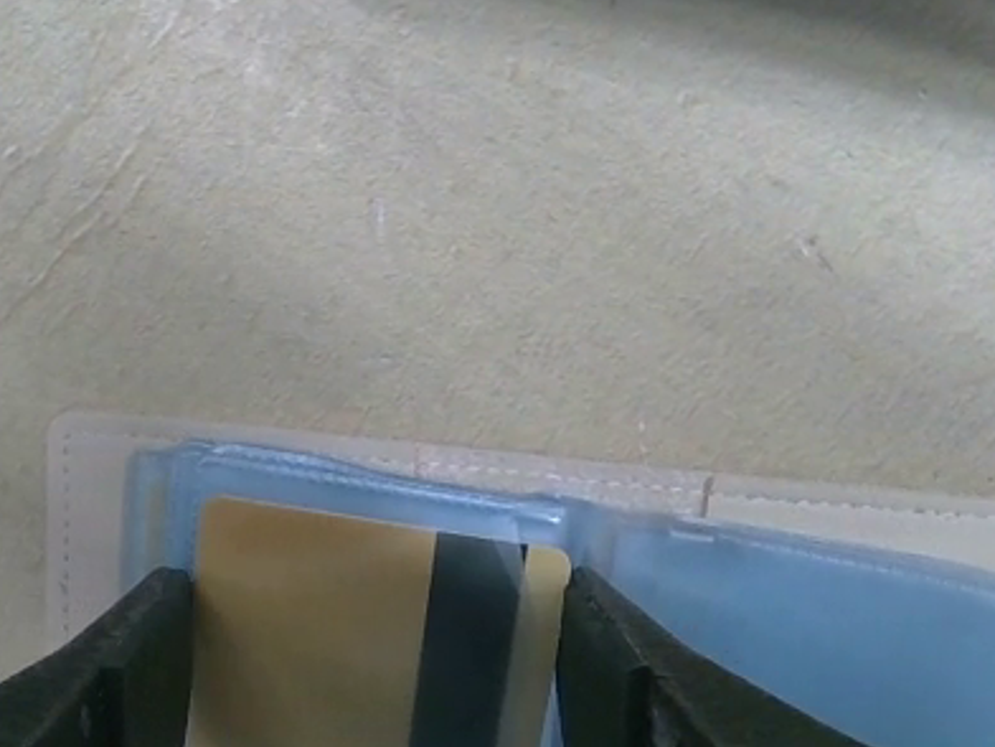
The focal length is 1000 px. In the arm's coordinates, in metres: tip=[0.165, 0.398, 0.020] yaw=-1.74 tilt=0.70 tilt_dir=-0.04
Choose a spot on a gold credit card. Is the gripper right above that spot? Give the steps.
Gold credit card: at (371, 656)
Where the gripper would land: (377, 592)
Offset right in the picture ~ 0.000 m
Offset up in the picture ~ -0.008 m
Picture right, in the arm's axes = (cos(yaw), sin(yaw)) = (cos(-1.74), sin(-1.74)) = (-0.168, -0.986)
Picture up, in the arm's axes = (-sin(yaw), cos(yaw)) = (0.986, -0.168)
Move = offset right * picture right + offset up * picture up = 0.000 * (-0.168, -0.986) + (-0.008) * (0.986, -0.168) = (-0.008, 0.001) m
Goal = tip + move = (0.165, 0.398) + (-0.008, 0.001) = (0.157, 0.399) m
Distance to move = sqrt((-0.008)**2 + 0.001**2) = 0.008 m
Lined up (within 0.02 m)? 0.008 < 0.02, so yes
